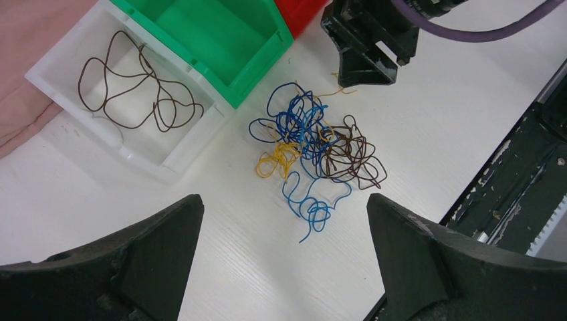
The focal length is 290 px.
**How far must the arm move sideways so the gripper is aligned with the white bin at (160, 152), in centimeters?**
To be in line with the white bin at (160, 152), the fingertips should slide 16.4cm left.

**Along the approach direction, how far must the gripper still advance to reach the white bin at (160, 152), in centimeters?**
Looking down the gripper's axis, the fingertips are behind the white bin at (160, 152) by 16.9cm.

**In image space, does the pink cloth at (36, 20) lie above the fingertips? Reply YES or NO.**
YES.

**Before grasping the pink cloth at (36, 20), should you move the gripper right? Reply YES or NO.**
NO

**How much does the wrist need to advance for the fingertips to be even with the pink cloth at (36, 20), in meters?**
Measured along the approach axis, the fingertips are short of the pink cloth at (36, 20) by 0.289m.

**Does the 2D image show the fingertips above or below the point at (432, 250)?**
In the 2D image, the fingertips are above the point at (432, 250).

